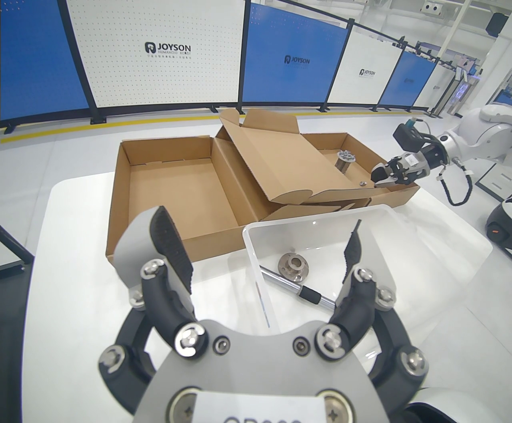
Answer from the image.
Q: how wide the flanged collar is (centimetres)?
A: 5.6 cm
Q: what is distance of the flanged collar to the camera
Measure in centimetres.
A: 34.6 cm
